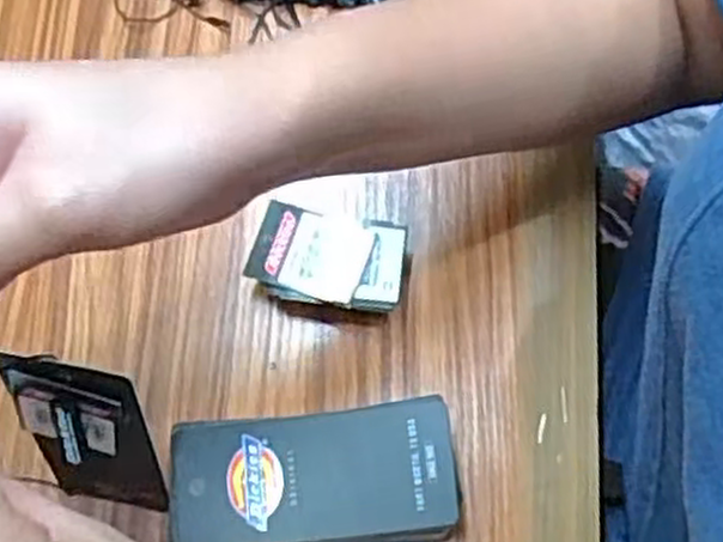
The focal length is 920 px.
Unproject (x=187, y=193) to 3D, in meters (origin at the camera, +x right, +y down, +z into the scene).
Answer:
(-0.044, -0.020, 0.239)

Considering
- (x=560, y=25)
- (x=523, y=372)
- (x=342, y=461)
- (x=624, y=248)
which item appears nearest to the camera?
(x=560, y=25)

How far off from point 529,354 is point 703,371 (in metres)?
0.141

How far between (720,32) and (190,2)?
259mm

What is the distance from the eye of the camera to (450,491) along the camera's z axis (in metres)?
0.354

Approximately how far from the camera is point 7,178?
0.224 metres

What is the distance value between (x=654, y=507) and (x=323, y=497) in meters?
0.134

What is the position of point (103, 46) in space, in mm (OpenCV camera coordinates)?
(-128, -112, 476)

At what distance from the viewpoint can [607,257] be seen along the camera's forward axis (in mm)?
512

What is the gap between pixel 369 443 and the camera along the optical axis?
0.363m

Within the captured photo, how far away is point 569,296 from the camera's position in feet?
1.367

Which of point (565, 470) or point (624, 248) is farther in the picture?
point (624, 248)

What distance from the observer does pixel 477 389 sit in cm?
40.2

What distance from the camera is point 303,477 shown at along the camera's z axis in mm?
359

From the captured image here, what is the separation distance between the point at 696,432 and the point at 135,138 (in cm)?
18.0

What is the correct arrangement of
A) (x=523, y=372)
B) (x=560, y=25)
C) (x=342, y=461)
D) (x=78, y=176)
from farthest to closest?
(x=523, y=372) > (x=342, y=461) > (x=560, y=25) > (x=78, y=176)

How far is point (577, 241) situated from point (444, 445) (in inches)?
4.91

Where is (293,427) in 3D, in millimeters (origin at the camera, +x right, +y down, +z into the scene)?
(-27, 64, 374)

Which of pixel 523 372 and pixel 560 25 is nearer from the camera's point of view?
pixel 560 25

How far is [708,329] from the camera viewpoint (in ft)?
0.876

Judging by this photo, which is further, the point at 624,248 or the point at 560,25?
the point at 624,248

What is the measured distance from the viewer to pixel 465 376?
40.4 centimetres

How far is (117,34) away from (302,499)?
0.850 feet
